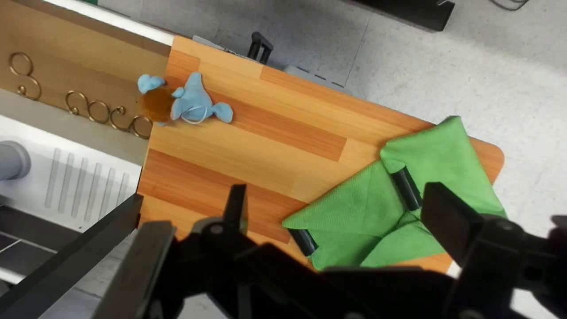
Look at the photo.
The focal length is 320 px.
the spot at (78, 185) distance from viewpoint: 16.3 in
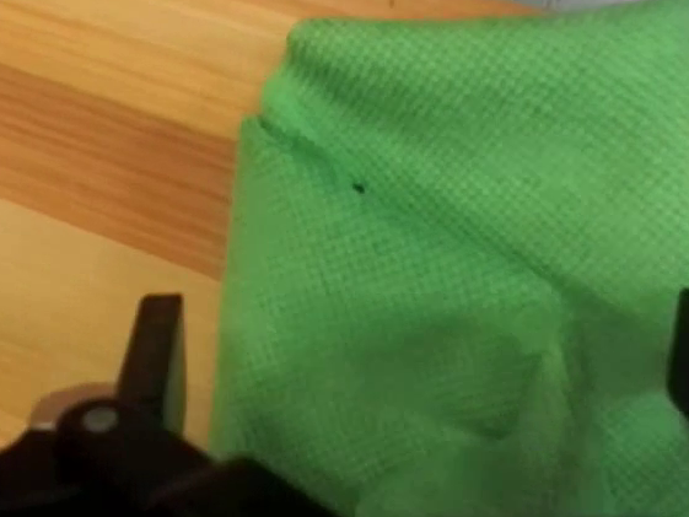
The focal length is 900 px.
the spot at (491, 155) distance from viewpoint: 7.0 in
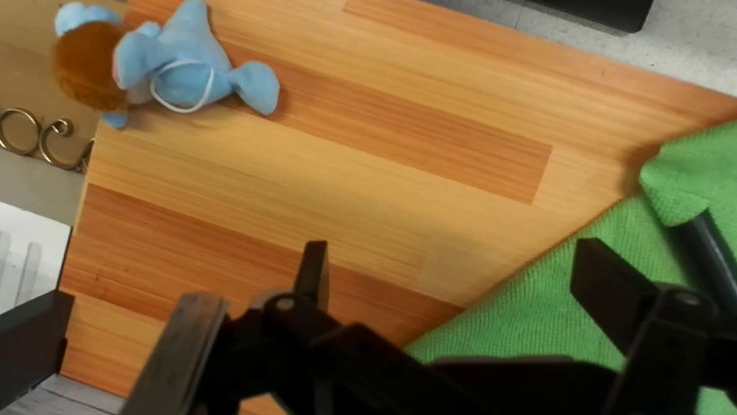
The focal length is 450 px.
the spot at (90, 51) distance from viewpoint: 7.9 in
